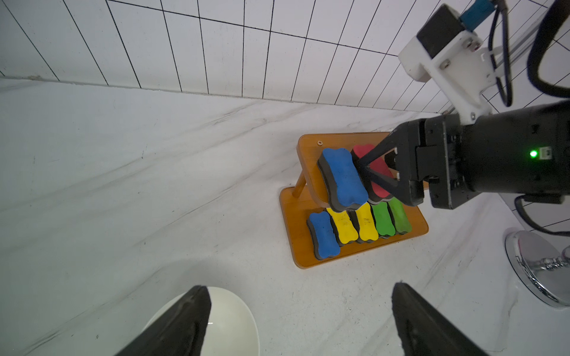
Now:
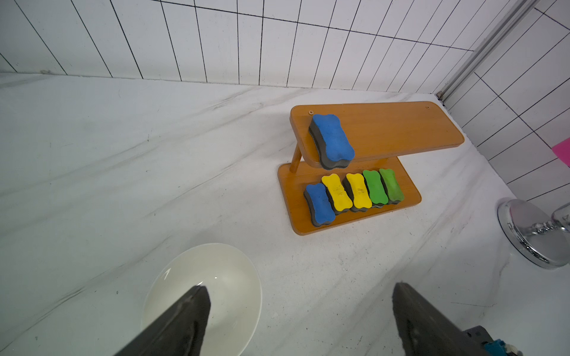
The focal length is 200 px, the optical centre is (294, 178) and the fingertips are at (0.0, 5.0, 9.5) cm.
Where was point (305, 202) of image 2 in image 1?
[307, 231]
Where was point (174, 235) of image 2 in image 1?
[165, 268]
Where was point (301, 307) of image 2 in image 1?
[301, 354]
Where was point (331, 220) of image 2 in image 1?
[336, 254]
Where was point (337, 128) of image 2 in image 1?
[348, 165]
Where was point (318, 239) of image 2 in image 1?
[320, 273]
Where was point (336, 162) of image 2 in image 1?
[347, 206]
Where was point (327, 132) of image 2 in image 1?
[338, 170]
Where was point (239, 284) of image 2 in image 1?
[234, 328]
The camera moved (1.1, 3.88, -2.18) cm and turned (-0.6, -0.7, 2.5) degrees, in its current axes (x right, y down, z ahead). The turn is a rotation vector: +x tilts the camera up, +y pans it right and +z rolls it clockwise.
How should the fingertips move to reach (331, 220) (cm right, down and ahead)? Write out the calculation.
Same point in image 1: (336, 254)
Lens distortion: small, but non-square pixels can throw off triangulation
Depth: about 33.3 cm
Right of the camera: about 6.1 cm
Down from the camera: about 6.5 cm
From the fingertips = (right, down, depth) - fingertips = (6.1, 6.5, 33.3) - (0.0, 5.0, 9.5) = (6.1, 1.5, 23.8) cm
Is that point where the fingertips would close? no
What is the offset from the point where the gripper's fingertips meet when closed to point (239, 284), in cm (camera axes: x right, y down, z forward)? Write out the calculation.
Same point in image 1: (234, 328)
Lens distortion: small
With the camera's turn undone = (234, 328) rotated by (0.6, 0.7, -2.5) degrees = (244, 327)
Parallax in y = 327 - 284 = 43 px
Pixels from centre = 327 - 178 = 149 px
Depth = (focal length * move down - pixels from centre * move ahead) / parallax = (200 * 3.88 - 149 * (-2.18)) / 43 = (776 - (-324.82)) / 43 = 1100.82 / 43 = 25.6 cm
Right of the camera: about -7.1 cm
Down from the camera: about 12.6 cm
From the fingertips = (right, down, depth) - fingertips = (-7.1, 12.6, 25.6) - (0.0, 5.0, 9.5) = (-7.1, 7.6, 16.1) cm
Is that point where the fingertips would close? no
